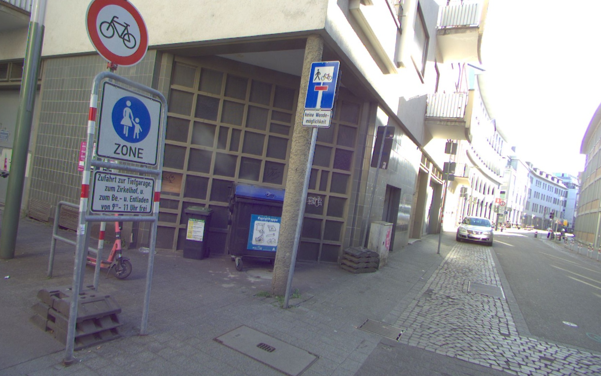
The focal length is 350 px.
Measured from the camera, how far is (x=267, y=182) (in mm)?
7297

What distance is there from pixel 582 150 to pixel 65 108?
229 ft

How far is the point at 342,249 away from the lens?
7.79 metres

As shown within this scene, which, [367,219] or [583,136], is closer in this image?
[367,219]

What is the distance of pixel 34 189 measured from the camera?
26.4 feet

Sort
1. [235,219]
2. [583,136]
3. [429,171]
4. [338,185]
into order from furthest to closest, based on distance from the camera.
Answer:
[583,136], [429,171], [338,185], [235,219]

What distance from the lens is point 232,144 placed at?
7.06 metres

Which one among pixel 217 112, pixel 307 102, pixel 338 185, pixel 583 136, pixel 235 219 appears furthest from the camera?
pixel 583 136

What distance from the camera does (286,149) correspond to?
729cm

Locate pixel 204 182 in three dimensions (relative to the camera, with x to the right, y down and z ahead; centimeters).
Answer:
(-189, -10, 691)

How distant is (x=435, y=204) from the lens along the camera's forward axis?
22.2m

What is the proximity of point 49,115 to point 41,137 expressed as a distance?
0.56 metres

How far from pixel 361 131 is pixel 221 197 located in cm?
332

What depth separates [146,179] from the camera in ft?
10.1

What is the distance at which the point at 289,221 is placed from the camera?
497 centimetres

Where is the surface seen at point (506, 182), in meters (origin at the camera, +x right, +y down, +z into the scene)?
(44.42, -1.18, 77.82)

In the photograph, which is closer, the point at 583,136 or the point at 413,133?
the point at 413,133

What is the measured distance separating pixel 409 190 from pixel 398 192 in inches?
50.9

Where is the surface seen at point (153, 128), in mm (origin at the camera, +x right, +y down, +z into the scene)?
(-1313, -511, 3112)

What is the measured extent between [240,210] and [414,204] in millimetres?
9230

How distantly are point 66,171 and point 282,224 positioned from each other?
5.06 m

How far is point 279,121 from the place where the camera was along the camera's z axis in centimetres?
729
